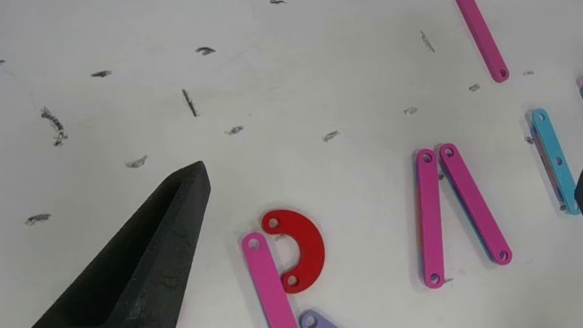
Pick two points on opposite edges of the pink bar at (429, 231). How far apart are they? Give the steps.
Physical span ≈ 13.1 cm
Opposite edges: (425, 149), (433, 288)
Apparent span = sqrt((433 - 425)^2 + (288 - 149)^2) = 139 px
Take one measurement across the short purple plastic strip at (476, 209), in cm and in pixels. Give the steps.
Physical span ≈ 13.0 cm
Opposite edges: (443, 145), (505, 264)
Apparent span = sqrt((505 - 443)^2 + (264 - 145)^2) = 134 px
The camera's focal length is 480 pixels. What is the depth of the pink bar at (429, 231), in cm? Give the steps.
Depth = focal length * physical span / apparent span = 480 * 13.1 / 139 = 45.2 cm
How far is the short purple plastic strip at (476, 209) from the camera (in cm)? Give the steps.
Depth = focal length * physical span / apparent span = 480 * 13.0 / 134 = 46.6 cm
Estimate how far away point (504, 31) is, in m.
0.53
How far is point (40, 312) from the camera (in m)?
0.34
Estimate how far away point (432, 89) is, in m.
0.48
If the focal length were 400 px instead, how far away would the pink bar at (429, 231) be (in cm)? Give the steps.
Depth = focal length * physical span / apparent span = 400 * 13.1 / 139 = 37.7 cm
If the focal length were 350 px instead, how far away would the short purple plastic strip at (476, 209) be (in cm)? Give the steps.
Depth = focal length * physical span / apparent span = 350 * 13.0 / 134 = 34.0 cm
